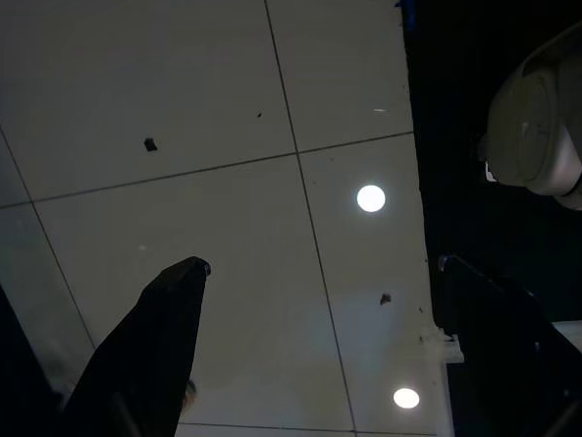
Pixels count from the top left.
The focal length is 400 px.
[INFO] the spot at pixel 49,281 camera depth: 38.8 in.
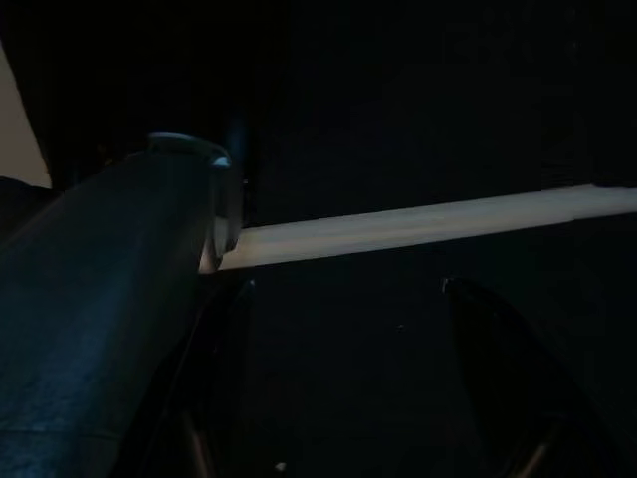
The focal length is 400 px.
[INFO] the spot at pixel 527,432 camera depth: 2.7 in.
